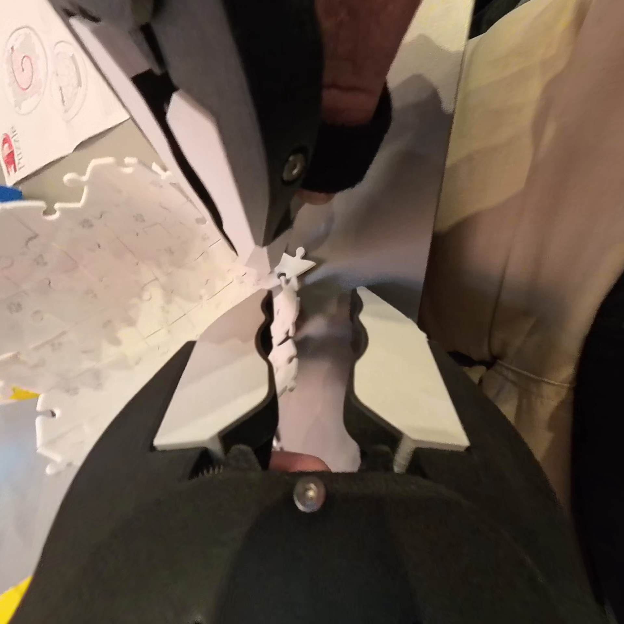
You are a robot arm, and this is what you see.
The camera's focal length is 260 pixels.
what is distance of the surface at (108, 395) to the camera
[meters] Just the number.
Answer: 0.135
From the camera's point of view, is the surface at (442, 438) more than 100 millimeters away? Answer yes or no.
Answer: No.
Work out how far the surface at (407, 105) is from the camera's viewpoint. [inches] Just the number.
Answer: 4.9
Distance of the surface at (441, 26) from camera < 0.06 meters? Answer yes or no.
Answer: No.
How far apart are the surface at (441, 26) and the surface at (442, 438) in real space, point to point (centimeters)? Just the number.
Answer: 16.7
